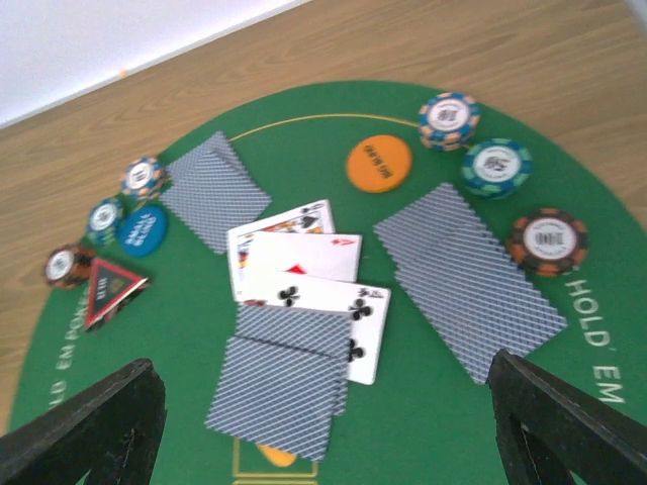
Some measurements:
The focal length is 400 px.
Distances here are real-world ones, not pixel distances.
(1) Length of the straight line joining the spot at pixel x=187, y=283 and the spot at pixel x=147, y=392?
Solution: 24.1 cm
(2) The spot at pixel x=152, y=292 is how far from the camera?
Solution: 32.6 cm
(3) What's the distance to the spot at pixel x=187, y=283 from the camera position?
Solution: 31.8 cm
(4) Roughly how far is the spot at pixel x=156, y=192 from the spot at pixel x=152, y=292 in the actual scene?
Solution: 9.3 cm
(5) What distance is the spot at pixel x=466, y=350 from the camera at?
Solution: 23.1 cm
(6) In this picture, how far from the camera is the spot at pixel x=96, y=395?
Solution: 7.2 cm
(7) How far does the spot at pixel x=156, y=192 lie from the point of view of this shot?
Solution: 35.8 cm
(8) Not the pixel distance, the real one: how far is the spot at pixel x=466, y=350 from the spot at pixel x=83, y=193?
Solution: 39.0 cm
